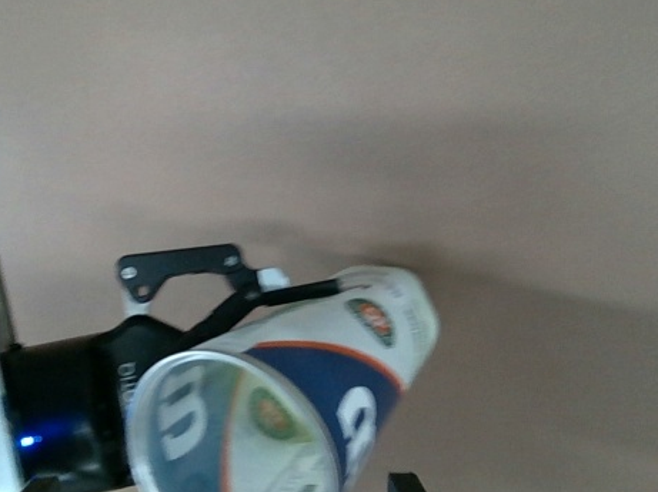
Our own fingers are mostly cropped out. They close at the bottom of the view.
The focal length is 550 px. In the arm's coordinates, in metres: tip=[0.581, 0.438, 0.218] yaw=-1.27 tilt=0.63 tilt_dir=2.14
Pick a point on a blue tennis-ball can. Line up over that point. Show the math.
Blue tennis-ball can: at (357, 367)
Where the gripper would land: (396, 340)
Gap right in the image ~ 0.005 m (measured in the arm's xy plane; from this camera angle, the point appears left of the landing spot)
Gap up in the image ~ 0.008 m (measured in the arm's xy plane; from this camera angle, the point appears below the landing spot)
Image right, in the arm's axes = (cos(yaw), sin(yaw)) = (cos(-1.27), sin(-1.27)) = (0.296, -0.955)
Image up, in the arm's axes = (-sin(yaw), cos(yaw)) = (0.955, 0.296)
Move = gap right * image right + gap up * image up = 0.005 * (0.296, -0.955) + 0.008 * (0.955, 0.296) = (0.009, -0.002) m
Goal = tip + move = (0.581, 0.438) + (0.009, -0.002) = (0.590, 0.436) m
Length of the move = sqrt(0.009**2 + (-0.002)**2) = 0.009 m
Lined up before moving (within 0.02 m)? 0.009 < 0.02, so yes
